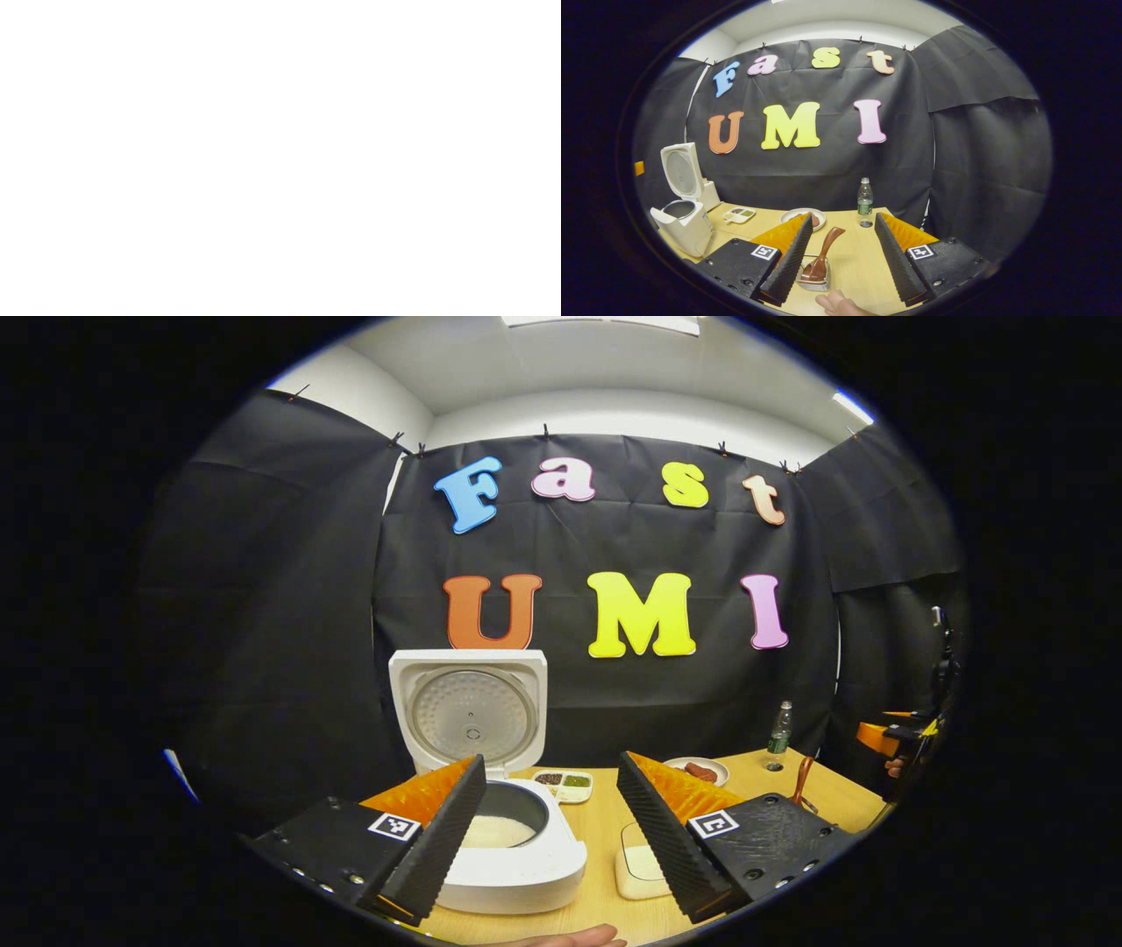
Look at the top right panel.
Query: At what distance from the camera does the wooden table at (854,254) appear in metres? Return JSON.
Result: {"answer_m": 0.332}
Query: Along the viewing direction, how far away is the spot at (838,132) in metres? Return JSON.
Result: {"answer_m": 0.750}
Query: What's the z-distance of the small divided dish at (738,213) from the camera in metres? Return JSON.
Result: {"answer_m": 0.500}
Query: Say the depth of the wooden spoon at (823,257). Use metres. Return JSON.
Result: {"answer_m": 0.226}
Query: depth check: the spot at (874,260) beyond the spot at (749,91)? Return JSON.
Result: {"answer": false}
